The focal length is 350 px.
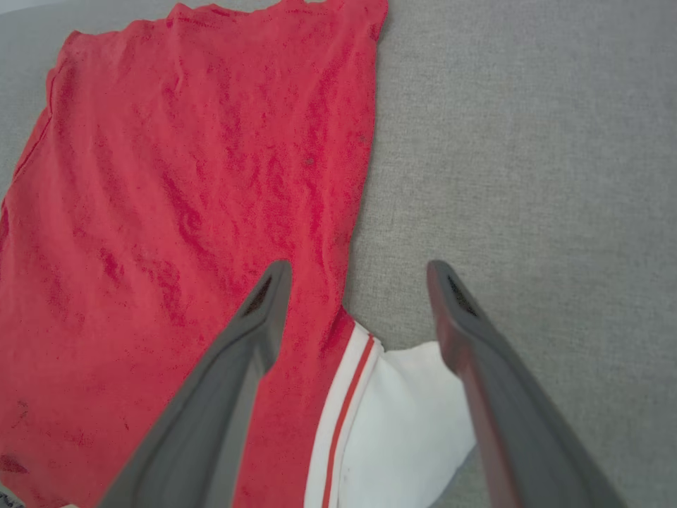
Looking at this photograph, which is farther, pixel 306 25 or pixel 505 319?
pixel 306 25

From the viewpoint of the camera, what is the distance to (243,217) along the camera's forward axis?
0.775 ft

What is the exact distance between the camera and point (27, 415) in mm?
251

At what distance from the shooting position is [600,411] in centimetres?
16.6

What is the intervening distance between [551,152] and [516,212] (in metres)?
0.047

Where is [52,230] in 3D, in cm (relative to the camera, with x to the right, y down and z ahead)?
(-22.8, -1.9, 27.6)

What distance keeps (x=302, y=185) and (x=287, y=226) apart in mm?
30

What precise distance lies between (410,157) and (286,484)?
21.1cm

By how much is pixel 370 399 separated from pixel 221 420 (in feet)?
0.437

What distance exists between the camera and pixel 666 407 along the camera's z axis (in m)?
0.160

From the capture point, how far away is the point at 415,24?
10.13 inches

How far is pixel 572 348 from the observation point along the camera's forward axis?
0.175 m

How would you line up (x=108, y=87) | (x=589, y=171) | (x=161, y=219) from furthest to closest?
(x=108, y=87)
(x=161, y=219)
(x=589, y=171)

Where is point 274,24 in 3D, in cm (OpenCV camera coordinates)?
(-5.4, -19.6, 28.9)

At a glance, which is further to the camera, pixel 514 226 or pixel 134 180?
pixel 134 180

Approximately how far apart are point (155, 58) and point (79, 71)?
3.43 inches

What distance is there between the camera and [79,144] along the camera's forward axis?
29.5 centimetres

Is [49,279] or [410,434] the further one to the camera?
[49,279]

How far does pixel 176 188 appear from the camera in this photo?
10.07 inches

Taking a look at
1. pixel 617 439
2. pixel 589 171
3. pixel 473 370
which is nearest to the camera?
pixel 473 370

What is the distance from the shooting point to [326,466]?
0.596 ft

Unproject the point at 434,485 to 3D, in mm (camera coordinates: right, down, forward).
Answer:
(49, 119, 172)

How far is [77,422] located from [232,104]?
255mm
